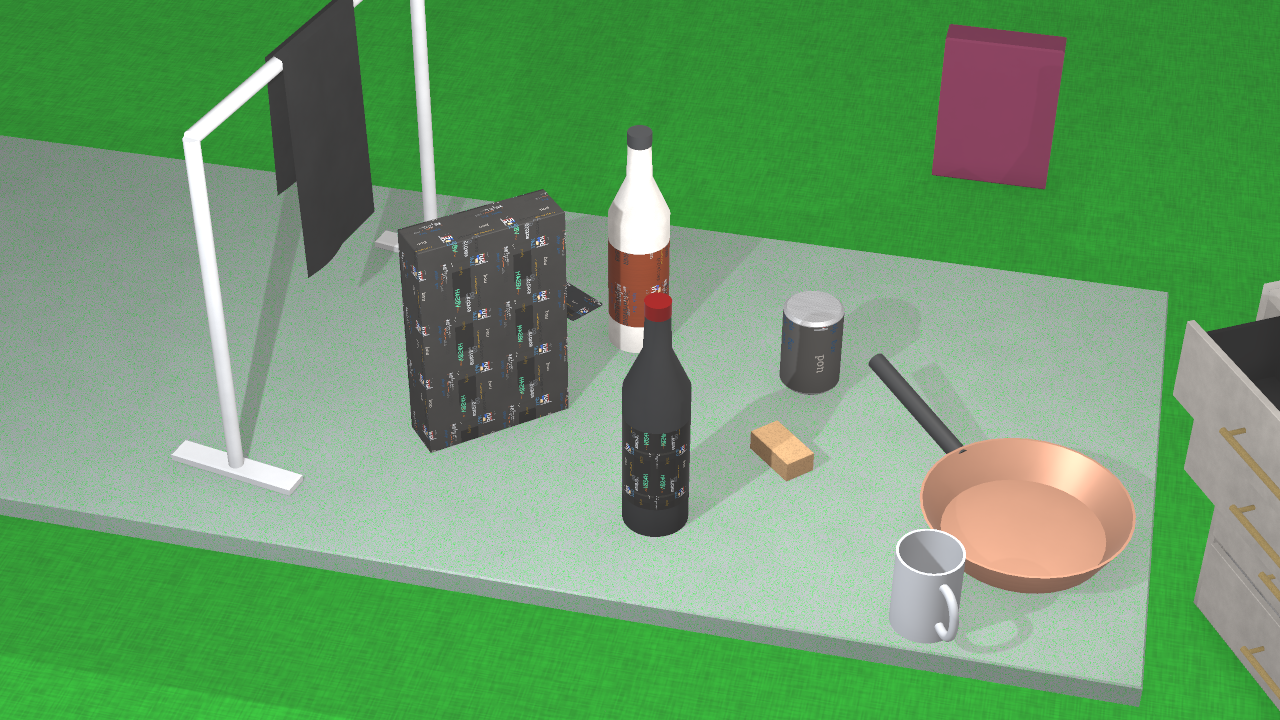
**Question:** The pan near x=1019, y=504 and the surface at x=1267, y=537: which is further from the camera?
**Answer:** the surface at x=1267, y=537

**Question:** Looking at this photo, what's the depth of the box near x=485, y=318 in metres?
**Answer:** ~2.47 metres

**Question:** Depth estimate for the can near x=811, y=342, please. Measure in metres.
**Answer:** ~2.58 metres

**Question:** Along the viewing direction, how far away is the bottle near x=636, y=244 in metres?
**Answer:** ~2.60 metres

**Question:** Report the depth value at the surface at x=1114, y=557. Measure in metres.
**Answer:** ~2.34 metres

